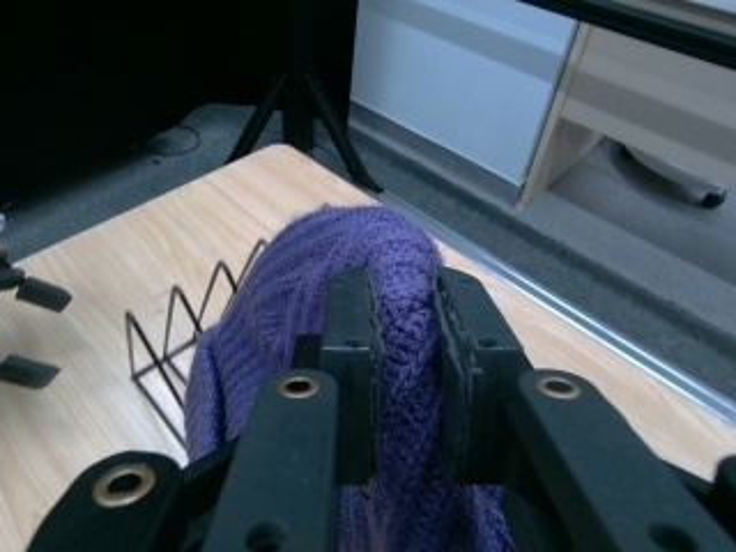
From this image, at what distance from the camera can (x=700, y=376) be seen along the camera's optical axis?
122.2cm

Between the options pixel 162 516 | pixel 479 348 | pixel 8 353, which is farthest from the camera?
pixel 8 353

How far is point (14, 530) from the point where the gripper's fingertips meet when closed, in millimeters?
403

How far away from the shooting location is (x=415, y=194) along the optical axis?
165.6 cm

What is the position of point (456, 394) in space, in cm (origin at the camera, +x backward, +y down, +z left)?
(-8.2, 1.9, -1.4)

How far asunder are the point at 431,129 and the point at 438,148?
6.7cm

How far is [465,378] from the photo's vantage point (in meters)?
0.08

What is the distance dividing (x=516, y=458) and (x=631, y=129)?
145.8cm

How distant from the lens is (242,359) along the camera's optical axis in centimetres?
16.8

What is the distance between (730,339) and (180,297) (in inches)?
54.56

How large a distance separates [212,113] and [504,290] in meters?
1.75

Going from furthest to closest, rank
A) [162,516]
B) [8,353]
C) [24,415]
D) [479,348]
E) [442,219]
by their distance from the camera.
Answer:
[442,219] → [8,353] → [24,415] → [479,348] → [162,516]

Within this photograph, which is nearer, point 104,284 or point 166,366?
point 166,366

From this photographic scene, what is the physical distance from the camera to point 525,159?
1.53 m

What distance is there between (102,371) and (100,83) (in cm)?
134.0

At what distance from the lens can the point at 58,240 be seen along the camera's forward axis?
4.759ft

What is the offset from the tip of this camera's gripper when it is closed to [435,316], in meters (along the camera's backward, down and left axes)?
(0.016, 0.001, -0.006)

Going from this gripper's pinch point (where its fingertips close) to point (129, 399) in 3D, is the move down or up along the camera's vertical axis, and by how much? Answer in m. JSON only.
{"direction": "down", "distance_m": 0.103}

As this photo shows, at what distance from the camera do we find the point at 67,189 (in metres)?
1.61

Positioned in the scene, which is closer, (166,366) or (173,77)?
(166,366)

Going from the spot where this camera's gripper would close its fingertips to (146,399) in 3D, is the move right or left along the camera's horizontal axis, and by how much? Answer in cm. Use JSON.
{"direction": "left", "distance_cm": 20.4}

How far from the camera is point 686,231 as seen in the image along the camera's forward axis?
5.235 ft

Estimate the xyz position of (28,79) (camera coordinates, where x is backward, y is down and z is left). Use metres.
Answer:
(-1.318, -0.530, 0.914)

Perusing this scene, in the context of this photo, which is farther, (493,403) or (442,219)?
(442,219)

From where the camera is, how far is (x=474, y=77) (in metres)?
1.51

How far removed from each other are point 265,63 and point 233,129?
0.28 metres

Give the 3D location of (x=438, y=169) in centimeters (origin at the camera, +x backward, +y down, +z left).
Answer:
(-175.2, -37.3, -24.4)
